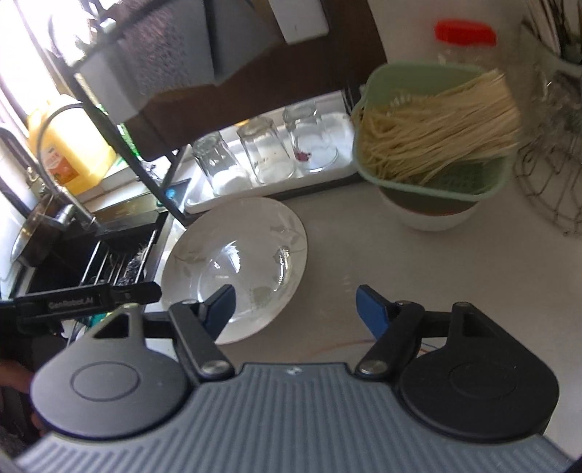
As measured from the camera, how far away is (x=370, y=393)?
0.046 m

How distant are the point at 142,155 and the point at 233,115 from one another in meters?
0.201

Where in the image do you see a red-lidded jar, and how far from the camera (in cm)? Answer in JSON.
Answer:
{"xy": [466, 40], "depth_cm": 23.3}

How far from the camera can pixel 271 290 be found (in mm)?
284

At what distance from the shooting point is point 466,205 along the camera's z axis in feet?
0.637

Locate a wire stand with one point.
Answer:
(549, 182)

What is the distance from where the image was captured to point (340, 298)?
0.848 feet

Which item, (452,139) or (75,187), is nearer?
(452,139)

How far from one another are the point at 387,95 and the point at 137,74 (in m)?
0.268

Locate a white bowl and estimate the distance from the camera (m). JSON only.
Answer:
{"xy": [429, 219], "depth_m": 0.217}

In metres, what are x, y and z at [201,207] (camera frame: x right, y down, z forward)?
(-0.139, -0.025, 0.385)

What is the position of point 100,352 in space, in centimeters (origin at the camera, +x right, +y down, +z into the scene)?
(-5.1, 3.4, 5.1)

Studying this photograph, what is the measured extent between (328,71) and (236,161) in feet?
0.642

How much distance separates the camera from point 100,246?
1.671 feet

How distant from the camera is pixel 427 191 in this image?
0.193 meters

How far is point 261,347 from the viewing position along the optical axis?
25.0 centimetres

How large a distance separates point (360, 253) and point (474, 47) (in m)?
0.307

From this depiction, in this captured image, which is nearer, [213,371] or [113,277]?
[213,371]

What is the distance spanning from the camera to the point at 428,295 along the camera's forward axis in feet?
0.752

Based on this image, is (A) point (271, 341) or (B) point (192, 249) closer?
(A) point (271, 341)
